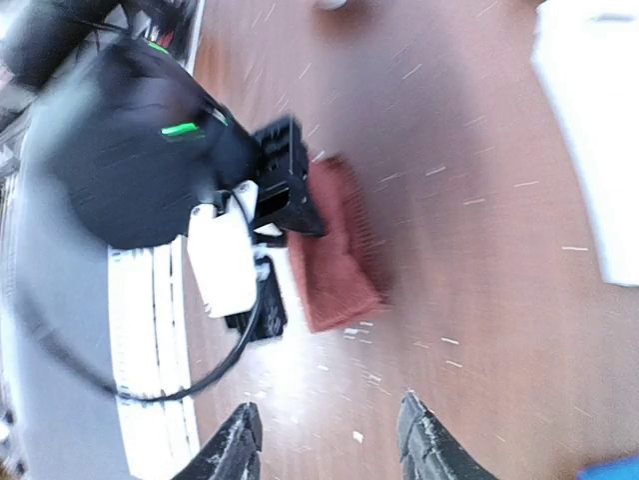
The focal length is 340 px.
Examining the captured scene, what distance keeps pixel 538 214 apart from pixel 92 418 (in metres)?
0.616

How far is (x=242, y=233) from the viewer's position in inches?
7.59

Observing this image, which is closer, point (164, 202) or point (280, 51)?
point (164, 202)

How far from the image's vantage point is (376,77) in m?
0.358

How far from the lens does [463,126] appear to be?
0.323 metres

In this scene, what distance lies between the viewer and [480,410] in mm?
266

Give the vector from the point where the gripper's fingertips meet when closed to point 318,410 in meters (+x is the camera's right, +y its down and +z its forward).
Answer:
(-0.008, 0.113, 0.209)

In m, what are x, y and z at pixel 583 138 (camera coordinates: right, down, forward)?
(0.275, -0.105, 0.276)

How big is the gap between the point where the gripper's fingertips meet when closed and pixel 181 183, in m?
0.103

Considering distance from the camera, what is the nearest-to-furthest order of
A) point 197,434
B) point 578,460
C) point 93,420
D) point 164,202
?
point 164,202 → point 578,460 → point 197,434 → point 93,420

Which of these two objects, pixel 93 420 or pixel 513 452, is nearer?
pixel 513 452

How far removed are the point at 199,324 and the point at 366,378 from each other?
188mm

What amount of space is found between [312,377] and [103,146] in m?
0.278

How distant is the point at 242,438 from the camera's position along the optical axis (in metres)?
0.071

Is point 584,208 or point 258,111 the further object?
point 258,111

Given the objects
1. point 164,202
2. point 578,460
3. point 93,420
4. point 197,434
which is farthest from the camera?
point 93,420

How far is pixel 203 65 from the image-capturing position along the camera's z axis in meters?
0.430

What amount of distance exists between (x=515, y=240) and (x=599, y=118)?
191 millimetres

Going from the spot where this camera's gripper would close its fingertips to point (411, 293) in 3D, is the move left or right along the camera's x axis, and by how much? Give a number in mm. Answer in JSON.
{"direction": "right", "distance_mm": 79}

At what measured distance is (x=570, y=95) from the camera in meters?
0.288

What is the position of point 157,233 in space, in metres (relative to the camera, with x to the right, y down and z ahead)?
(-0.070, -0.002, 0.130)

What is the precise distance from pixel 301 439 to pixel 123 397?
0.242 metres

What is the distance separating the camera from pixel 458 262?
29.9 cm

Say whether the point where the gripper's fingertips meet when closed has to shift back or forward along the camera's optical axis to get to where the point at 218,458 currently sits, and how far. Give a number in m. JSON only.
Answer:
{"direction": "back", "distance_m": 0.030}

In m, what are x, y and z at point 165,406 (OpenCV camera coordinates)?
(-0.190, 0.200, 0.339)

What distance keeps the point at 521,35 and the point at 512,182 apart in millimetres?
212

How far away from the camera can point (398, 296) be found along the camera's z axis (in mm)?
307
